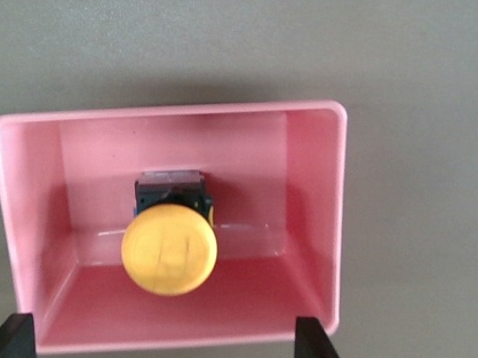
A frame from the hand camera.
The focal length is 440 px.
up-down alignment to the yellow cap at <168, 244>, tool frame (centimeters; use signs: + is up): 2.6
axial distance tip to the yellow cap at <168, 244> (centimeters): 1.9
